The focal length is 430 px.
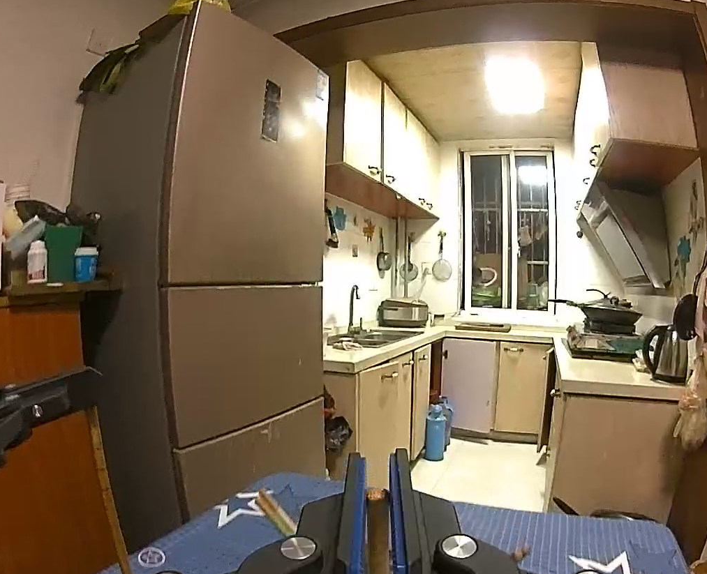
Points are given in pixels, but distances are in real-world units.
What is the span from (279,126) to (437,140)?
2.61 meters

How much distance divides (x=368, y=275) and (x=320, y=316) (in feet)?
6.15

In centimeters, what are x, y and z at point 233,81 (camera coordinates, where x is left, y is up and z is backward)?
(29.5, 51.3, -95.1)

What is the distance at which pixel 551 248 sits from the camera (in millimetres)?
3230

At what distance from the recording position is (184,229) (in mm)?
865

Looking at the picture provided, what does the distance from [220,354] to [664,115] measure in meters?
1.66

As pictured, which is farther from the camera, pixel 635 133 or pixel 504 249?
pixel 504 249

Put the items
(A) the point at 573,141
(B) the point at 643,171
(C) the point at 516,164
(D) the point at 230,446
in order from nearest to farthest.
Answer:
(D) the point at 230,446
(B) the point at 643,171
(A) the point at 573,141
(C) the point at 516,164

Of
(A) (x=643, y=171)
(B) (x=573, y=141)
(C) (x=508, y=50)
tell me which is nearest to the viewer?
(A) (x=643, y=171)

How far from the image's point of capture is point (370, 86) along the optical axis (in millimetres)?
2195

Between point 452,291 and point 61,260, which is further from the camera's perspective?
point 452,291

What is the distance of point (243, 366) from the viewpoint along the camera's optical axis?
3.311 ft

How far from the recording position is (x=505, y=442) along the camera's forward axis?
281.1 cm

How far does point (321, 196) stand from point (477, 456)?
6.826 feet

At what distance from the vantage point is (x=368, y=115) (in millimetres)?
2177

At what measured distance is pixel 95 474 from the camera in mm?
861

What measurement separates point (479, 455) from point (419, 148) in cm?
218.1

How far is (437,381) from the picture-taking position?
9.821 feet

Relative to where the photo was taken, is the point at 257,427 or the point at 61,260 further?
the point at 257,427

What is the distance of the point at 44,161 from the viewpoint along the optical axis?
3.475ft

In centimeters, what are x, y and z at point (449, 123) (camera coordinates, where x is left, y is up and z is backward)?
(-70.4, 125.9, -304.7)

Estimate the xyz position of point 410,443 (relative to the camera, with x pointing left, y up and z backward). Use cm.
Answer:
(-32.0, -88.3, -232.1)

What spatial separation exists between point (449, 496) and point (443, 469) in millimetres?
349
